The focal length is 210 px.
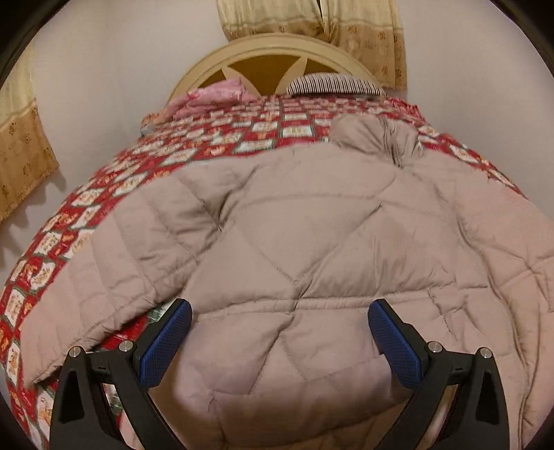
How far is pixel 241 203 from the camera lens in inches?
6.27

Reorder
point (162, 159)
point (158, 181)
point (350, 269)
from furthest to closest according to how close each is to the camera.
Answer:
point (162, 159), point (158, 181), point (350, 269)

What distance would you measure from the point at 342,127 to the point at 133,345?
393 millimetres

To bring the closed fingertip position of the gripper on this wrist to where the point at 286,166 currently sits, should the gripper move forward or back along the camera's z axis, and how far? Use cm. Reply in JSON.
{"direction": "forward", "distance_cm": 7.0}

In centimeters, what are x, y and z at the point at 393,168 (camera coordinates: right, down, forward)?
(14.7, -9.0, 23.6)

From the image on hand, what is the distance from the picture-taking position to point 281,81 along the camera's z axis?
1293 mm

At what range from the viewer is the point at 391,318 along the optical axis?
7.8 centimetres

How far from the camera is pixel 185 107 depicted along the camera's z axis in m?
1.04

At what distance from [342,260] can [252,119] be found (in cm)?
67.9

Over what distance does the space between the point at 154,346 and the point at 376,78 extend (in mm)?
1935

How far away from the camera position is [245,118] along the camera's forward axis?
661 millimetres

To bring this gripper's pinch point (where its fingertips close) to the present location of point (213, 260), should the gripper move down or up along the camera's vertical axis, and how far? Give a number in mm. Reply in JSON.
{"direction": "up", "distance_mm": 22}

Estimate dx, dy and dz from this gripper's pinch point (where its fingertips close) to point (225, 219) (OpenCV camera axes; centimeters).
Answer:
(-5.2, -5.3, 7.5)

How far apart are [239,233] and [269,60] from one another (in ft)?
5.54

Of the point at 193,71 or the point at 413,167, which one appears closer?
the point at 413,167

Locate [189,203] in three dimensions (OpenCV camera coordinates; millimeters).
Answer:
(-91, -35, 201)

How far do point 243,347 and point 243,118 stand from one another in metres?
0.77

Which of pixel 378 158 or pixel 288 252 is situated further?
pixel 378 158

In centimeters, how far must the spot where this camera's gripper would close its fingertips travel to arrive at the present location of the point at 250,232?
4.2

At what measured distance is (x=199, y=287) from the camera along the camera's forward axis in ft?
0.36

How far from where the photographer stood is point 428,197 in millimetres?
171

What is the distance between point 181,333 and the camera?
0.09 metres

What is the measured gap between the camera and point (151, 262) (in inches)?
6.81

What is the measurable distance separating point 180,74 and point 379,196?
6.410 ft

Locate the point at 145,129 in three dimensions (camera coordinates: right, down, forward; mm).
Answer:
(-1080, -882, 1314)

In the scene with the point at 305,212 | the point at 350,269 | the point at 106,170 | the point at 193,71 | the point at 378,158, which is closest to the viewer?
the point at 350,269

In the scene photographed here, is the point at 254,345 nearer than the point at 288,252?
Yes
